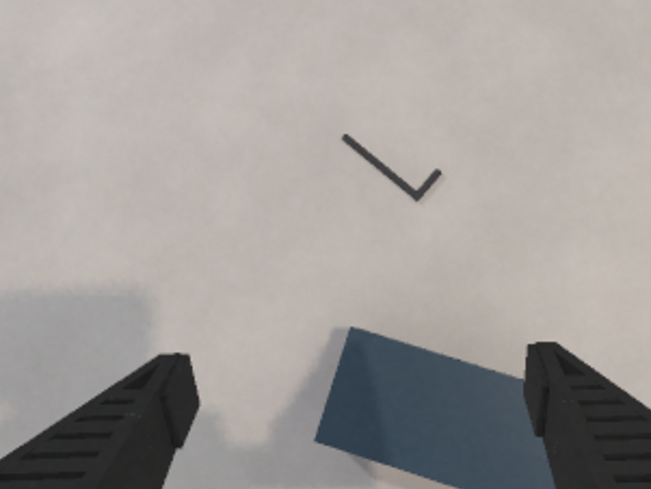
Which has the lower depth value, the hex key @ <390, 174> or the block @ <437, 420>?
block

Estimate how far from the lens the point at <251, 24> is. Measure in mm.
325

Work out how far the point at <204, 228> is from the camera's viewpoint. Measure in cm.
31.3

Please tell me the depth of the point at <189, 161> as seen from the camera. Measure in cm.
32.0

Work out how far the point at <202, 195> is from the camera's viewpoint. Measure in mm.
316

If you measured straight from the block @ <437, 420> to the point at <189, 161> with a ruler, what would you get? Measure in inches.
6.9

